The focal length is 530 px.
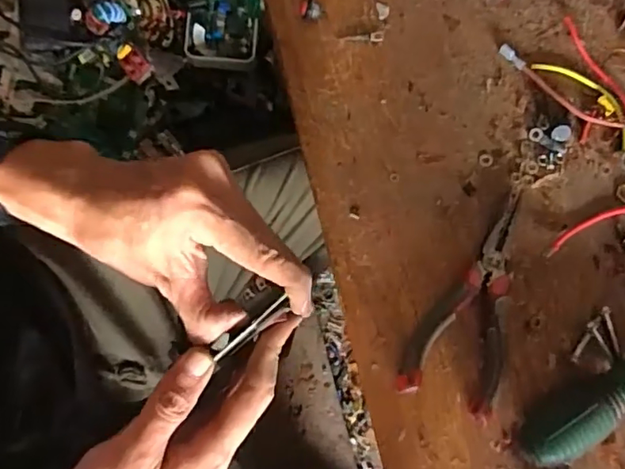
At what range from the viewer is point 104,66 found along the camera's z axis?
2.216 feet

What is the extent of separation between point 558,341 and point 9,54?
25.64 inches

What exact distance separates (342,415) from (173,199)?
0.83 meters

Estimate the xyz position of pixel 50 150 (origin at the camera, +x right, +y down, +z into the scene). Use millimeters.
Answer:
(-149, -48, 315)

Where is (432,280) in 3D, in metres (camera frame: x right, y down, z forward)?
(0.080, 0.031, 0.349)

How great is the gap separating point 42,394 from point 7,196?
203 mm

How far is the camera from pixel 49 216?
302mm

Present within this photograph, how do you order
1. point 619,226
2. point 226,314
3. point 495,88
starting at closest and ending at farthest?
point 226,314
point 619,226
point 495,88

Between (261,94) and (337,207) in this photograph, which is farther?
(261,94)

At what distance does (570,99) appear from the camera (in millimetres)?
384

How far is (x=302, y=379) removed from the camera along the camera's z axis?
1011 millimetres

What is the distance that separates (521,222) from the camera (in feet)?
1.18

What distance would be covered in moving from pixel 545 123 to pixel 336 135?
0.15 meters

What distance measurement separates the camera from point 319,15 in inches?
16.49

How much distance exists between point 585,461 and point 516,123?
232mm

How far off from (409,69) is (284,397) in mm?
761

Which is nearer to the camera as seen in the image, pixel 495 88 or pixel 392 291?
pixel 392 291

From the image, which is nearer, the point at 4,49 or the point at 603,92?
the point at 603,92

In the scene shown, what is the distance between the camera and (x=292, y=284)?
28.3cm

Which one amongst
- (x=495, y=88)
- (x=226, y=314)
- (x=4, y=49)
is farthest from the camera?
(x=4, y=49)

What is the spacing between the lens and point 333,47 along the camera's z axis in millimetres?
410

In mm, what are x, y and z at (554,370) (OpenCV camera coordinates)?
(155, 87, 329)

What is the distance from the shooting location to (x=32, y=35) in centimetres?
63.3
